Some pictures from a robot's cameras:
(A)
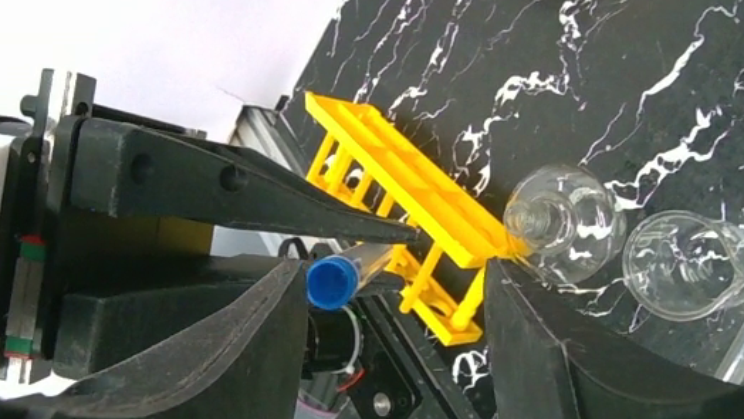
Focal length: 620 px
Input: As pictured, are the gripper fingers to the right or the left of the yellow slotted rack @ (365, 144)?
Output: Right
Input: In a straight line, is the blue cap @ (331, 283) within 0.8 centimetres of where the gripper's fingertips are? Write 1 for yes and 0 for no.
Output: 0
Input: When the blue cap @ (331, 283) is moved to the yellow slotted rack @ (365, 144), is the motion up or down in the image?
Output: Up
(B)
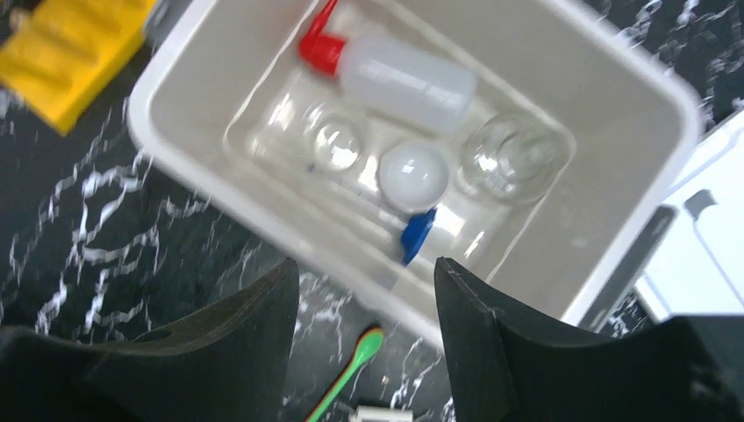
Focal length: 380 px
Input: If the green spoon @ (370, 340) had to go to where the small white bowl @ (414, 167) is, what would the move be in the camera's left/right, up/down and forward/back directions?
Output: Right by 4.2 centimetres; up by 16.4 centimetres; forward by 0.4 centimetres
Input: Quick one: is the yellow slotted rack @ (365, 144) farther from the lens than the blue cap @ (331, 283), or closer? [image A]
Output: Farther
